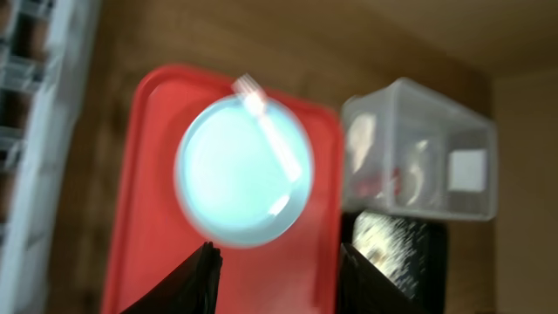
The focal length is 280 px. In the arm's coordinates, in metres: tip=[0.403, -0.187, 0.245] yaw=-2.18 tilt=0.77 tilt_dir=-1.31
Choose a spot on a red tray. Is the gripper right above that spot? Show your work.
Red tray: pixel (280, 274)
Where the gripper would land: (155, 207)
Error right in the image ≈ 0.162 m
Error up in the image ≈ -0.094 m
Image right, in the arm's axes = (cos(yaw), sin(yaw)) = (cos(-2.18), sin(-2.18)) = (-0.572, -0.820)
Image up, in the arm's axes = (-sin(yaw), cos(yaw)) = (0.820, -0.572)
Move = error right · image right + error up · image up = 0.162 · (-0.572, -0.820) + (-0.094) · (0.820, -0.572) = (-0.170, -0.079) m
Goal = tip + move = (0.403, -0.187) + (-0.170, -0.079) = (0.233, -0.266) m
Distance to move = √((-0.170)² + (-0.079)²) = 0.187 m
Lined up (within 0.02 m)? 0.187 ≥ 0.02, so no
